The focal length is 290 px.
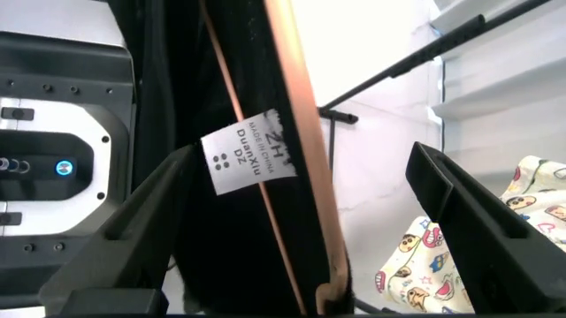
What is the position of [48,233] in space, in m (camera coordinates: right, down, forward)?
(-0.243, 0.077, 0.295)

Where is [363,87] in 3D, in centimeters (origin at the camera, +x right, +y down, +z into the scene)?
(28.8, -25.5, 100.2)

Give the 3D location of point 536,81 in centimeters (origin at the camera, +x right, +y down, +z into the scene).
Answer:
(105.1, -32.2, 116.7)

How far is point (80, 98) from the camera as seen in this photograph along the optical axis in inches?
12.94

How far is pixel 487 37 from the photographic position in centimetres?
142.1

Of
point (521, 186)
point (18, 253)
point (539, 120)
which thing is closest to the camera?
point (18, 253)

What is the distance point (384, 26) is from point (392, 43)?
0.342ft

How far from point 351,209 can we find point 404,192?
0.330 m

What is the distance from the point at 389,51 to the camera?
5.006ft

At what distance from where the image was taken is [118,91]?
0.339 metres

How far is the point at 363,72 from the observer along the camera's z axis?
145.0cm

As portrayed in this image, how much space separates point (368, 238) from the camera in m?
1.340

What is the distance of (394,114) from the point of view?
1498mm

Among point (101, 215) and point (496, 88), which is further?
point (496, 88)

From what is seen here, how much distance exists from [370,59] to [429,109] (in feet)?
1.463

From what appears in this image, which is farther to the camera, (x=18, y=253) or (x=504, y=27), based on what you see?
(x=504, y=27)

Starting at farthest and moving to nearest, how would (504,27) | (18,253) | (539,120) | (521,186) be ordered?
(504,27), (539,120), (521,186), (18,253)

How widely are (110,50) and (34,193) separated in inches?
6.89

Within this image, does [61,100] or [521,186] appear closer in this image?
[61,100]

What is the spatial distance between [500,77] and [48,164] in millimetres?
1689

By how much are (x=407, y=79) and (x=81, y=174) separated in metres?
1.601

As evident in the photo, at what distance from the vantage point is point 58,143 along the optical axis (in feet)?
1.025

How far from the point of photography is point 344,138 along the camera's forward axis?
135.9 cm
